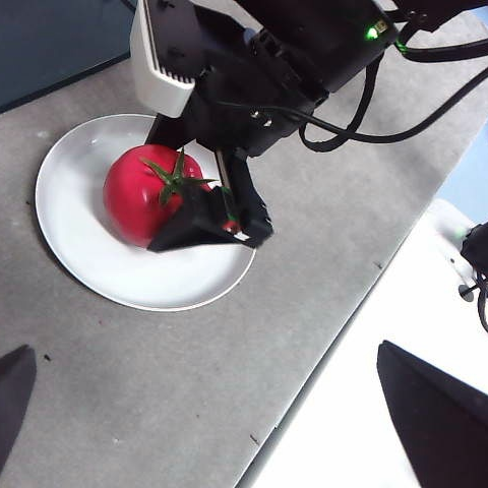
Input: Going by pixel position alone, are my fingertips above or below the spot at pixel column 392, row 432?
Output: above
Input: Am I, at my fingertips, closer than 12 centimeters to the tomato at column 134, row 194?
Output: no
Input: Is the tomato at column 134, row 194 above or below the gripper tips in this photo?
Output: above
